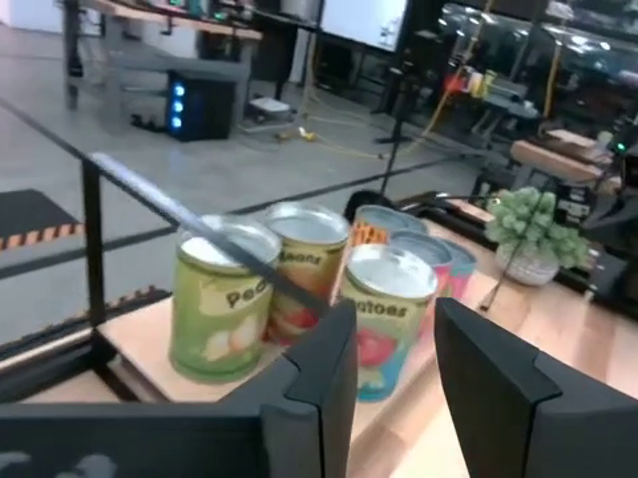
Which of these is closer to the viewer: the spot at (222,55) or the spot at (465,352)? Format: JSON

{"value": "spot at (465,352)"}

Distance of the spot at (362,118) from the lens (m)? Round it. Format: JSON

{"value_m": 5.1}

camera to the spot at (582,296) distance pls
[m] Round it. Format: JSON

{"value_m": 0.6}

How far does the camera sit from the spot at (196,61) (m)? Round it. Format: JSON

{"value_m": 3.4}

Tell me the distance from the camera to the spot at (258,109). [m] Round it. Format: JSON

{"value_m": 4.3}

